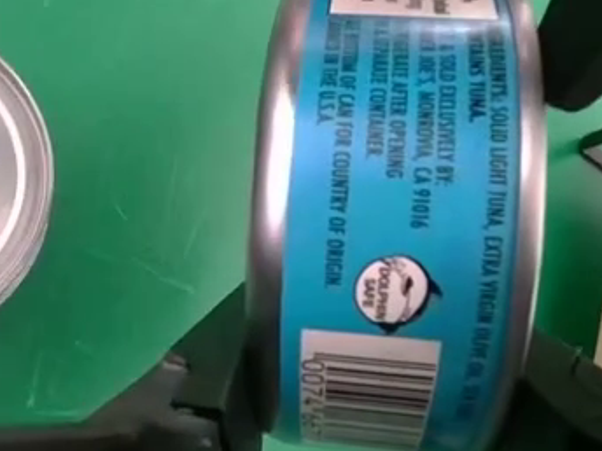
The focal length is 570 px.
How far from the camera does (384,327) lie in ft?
0.227

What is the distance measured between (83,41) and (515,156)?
19.8 cm

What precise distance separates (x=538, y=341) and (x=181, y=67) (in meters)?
0.194

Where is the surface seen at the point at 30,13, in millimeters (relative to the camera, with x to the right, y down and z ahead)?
(-102, -80, 211)

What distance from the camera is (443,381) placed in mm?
72

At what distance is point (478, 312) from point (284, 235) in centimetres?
2.5

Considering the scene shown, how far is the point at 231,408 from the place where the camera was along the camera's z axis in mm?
66

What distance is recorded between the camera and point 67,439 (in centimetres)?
3.5

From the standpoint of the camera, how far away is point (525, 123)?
67 millimetres

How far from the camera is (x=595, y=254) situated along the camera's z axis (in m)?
0.328

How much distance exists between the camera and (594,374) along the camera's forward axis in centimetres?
7.0

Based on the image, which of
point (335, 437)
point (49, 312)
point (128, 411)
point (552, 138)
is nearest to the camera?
point (128, 411)

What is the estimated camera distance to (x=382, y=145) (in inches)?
2.67

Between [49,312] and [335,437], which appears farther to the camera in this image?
[49,312]

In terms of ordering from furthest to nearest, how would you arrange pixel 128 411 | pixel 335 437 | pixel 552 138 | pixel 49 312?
pixel 552 138 > pixel 49 312 > pixel 335 437 > pixel 128 411

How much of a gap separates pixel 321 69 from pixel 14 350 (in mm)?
167

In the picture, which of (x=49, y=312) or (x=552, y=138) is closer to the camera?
(x=49, y=312)

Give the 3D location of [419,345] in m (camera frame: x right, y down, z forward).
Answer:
(0.014, 0.014, 0.069)

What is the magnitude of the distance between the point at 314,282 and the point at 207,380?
17mm

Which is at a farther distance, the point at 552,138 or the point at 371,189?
the point at 552,138

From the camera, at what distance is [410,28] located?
7.3cm

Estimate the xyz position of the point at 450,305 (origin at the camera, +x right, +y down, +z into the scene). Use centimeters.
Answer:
(1.8, 0.9, 6.7)

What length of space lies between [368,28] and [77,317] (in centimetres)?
16.5
